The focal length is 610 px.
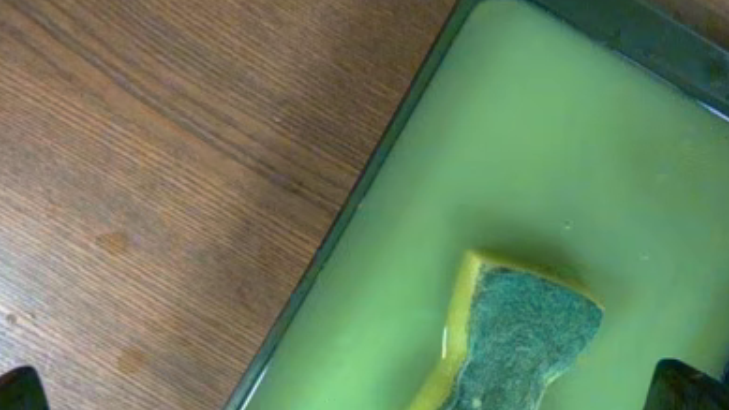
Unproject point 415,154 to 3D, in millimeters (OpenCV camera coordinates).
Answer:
(21, -22, 259)

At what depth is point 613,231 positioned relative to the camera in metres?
0.264

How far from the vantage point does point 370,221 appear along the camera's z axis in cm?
25.9

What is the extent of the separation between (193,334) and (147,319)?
0.069ft

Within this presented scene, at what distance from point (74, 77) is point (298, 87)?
9.6 cm

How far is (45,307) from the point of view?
256 mm

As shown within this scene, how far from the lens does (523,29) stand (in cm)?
26.0

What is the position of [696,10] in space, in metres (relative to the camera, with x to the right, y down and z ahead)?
(0.146, -0.086, 0.266)

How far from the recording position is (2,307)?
255 mm

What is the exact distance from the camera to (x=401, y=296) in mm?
260

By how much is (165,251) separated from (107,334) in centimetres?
4.3

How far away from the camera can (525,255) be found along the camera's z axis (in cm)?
26.2

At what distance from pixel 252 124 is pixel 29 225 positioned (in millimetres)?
104

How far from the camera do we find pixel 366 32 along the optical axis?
260 millimetres

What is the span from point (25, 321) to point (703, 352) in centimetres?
29.1

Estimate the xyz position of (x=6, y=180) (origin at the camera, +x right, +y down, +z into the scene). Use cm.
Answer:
(-15.3, -1.0, 25.5)

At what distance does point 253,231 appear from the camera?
259mm

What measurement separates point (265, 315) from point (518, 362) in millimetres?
105
